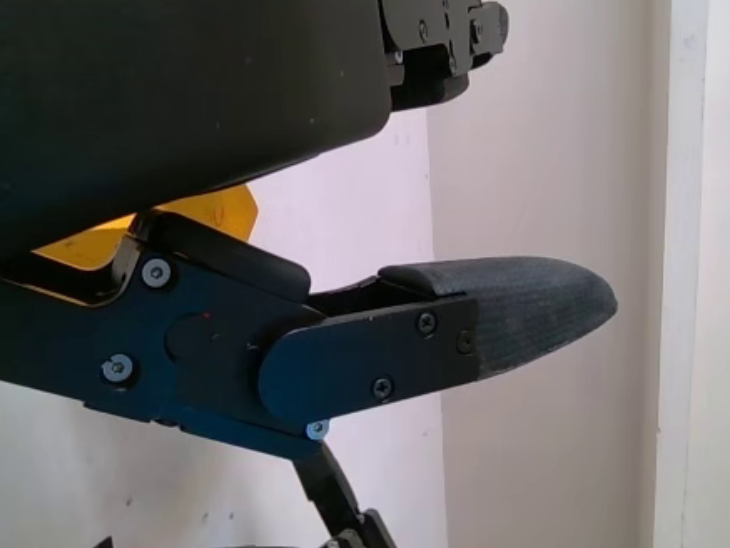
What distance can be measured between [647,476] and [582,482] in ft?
0.172

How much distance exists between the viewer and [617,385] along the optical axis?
21.00 inches

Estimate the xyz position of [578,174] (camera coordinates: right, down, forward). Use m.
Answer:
(0.160, -0.075, 0.500)

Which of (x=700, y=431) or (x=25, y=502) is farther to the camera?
(x=700, y=431)

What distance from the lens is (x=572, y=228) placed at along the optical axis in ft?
1.676

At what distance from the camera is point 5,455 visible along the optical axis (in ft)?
0.569

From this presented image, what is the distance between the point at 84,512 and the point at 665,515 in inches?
18.39

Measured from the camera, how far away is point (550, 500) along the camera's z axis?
22.53 inches

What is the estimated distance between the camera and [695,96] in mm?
447

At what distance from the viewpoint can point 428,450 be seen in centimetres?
54.4

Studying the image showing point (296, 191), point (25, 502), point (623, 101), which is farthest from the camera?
point (623, 101)

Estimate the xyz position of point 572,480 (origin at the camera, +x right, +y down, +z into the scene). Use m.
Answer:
(0.175, 0.175, 0.564)

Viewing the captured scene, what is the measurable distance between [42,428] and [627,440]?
1.575 ft

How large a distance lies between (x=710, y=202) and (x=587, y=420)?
19.7 cm

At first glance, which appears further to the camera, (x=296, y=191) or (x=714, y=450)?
(x=714, y=450)

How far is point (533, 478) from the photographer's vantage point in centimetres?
57.1

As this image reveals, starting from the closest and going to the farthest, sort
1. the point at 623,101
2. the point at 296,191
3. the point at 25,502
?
the point at 25,502, the point at 296,191, the point at 623,101

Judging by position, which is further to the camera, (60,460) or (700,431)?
(700,431)

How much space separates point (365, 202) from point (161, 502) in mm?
228

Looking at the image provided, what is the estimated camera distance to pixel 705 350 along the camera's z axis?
0.543 meters

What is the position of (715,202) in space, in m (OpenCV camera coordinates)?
(0.270, -0.055, 0.516)

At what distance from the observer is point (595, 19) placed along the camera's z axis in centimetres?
47.2

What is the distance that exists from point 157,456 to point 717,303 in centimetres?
46.7
